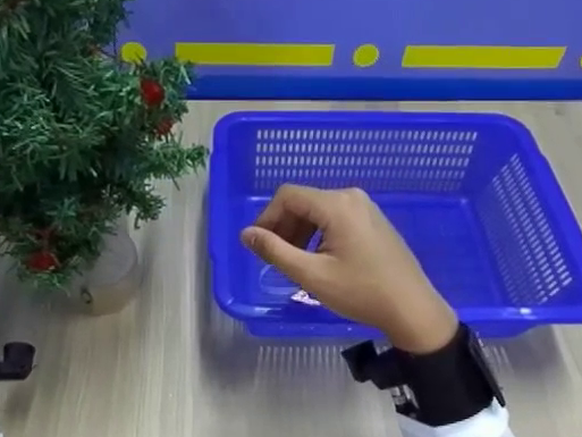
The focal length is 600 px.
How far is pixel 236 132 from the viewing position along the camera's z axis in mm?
650

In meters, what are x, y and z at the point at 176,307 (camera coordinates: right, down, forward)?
(-0.122, 0.095, 0.629)

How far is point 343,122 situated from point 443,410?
36.6cm

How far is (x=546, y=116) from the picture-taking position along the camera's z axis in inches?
35.40

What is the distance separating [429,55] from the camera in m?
0.87

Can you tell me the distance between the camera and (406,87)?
0.90 meters

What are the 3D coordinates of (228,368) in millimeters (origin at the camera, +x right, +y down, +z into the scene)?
(-62, 150, 592)

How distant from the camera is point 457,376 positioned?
0.40 meters

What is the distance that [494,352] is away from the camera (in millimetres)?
644

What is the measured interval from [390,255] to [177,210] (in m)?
0.37

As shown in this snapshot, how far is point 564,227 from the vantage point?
2.025 feet

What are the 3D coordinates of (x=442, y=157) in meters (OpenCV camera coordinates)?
(0.173, -0.071, 0.733)

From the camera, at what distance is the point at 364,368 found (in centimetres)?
45.3

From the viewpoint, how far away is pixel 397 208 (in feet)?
2.48
